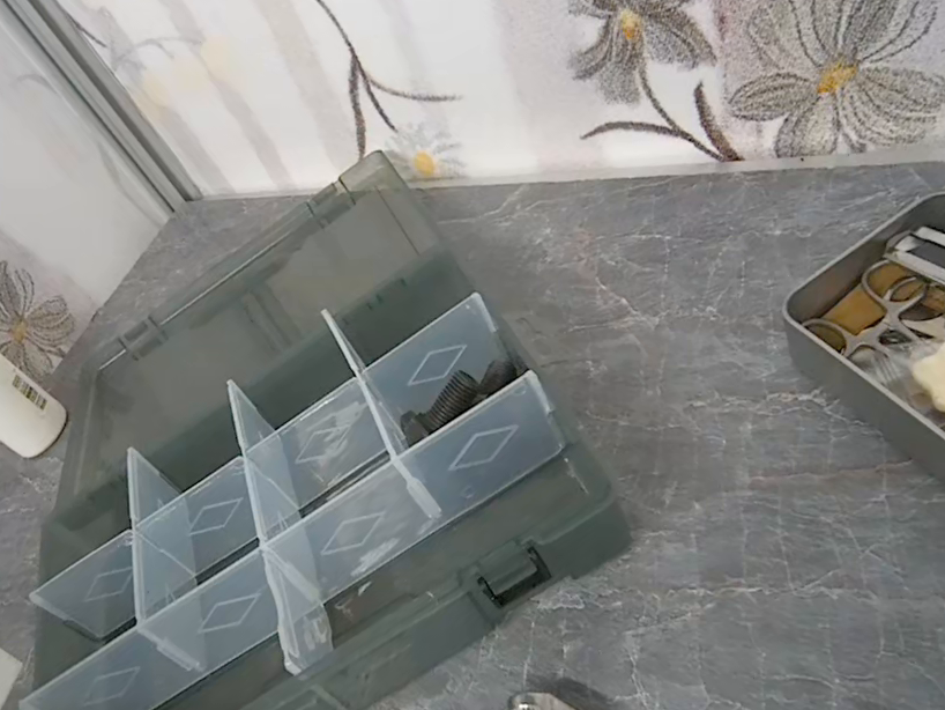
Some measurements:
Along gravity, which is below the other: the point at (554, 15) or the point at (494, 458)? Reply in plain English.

It's the point at (494, 458).

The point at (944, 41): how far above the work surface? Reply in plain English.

It's 3.2 cm up.

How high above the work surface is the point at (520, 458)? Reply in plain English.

It's 1.5 cm up.

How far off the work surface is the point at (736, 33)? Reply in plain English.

It's 5.3 cm up.

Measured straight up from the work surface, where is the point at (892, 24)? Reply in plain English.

Its height is 4.4 cm.

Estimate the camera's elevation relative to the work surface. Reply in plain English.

It's 30.8 cm up.

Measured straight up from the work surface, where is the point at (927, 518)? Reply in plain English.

Its height is 0.0 cm.

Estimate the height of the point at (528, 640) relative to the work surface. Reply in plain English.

It's 0.0 cm up.

